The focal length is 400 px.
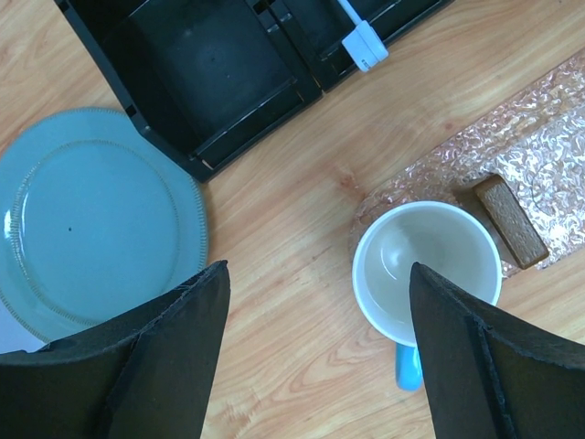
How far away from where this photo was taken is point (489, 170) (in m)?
0.302

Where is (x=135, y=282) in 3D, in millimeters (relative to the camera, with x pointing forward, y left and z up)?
(368, 141, -57)

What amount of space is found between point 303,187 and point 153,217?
13.7cm

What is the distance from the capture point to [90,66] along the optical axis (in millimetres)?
377

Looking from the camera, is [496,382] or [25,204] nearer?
[496,382]

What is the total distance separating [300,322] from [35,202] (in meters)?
0.273

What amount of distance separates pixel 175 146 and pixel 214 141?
2.8 centimetres

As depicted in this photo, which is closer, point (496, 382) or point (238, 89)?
point (496, 382)

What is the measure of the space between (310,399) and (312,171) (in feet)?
0.654

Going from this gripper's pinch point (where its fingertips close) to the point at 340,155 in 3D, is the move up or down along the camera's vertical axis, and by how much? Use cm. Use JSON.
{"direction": "up", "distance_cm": 7.2}

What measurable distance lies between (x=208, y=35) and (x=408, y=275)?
0.868 feet

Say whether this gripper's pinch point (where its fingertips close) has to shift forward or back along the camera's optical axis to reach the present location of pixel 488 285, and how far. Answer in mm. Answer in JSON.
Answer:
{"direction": "forward", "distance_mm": 64}

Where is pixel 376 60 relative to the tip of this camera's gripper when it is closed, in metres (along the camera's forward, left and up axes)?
(0.116, -0.047, 0.127)

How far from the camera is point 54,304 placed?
0.385m

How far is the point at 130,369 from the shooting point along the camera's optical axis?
0.235ft

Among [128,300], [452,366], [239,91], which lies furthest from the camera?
[128,300]

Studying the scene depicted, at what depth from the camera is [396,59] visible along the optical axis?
315 mm

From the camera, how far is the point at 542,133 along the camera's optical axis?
291 millimetres

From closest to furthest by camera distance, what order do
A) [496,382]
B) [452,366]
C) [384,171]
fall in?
[496,382]
[452,366]
[384,171]

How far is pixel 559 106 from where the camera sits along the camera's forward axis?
28.8 cm

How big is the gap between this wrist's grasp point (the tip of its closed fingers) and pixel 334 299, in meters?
0.196

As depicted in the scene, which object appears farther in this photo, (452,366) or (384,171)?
(384,171)

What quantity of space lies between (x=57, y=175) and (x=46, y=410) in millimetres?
380

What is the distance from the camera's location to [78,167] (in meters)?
0.375

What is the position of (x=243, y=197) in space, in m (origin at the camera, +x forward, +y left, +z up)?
(0.350, 0.042, 0.019)

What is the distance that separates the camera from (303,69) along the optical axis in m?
0.282

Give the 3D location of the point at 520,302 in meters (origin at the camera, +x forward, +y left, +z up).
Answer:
(0.302, -0.183, -0.067)
